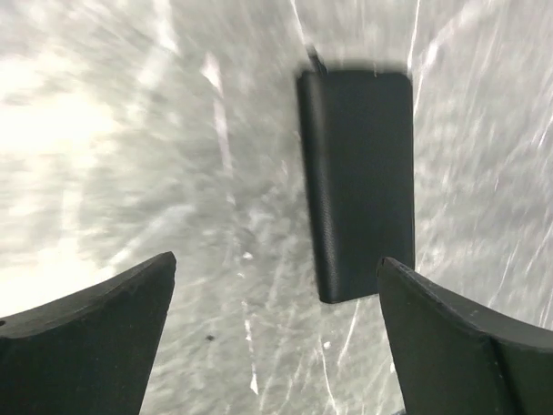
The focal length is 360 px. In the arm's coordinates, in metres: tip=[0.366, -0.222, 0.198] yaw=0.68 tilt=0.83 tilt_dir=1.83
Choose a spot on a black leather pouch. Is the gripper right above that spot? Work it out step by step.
Black leather pouch: pixel (355, 109)
Where the gripper would land: (201, 214)
Error right in the image ~ 0.132 m
Error up in the image ~ 0.093 m
Image right, in the arm's axes = (cos(yaw), sin(yaw)) = (cos(0.68), sin(0.68)) = (0.778, 0.629)
Image up, in the arm's axes = (-sin(yaw), cos(yaw)) = (-0.629, 0.778)
Move = error right * image right + error up * image up = 0.132 * (0.778, 0.629) + 0.093 * (-0.629, 0.778) = (0.044, 0.155) m
New position = tip + move = (0.366, -0.222) + (0.044, 0.155) = (0.410, -0.067) m
Distance to move = sqrt(0.044**2 + 0.155**2) = 0.161 m
Lined up (within 0.02 m)? 0.161 >= 0.02, so no
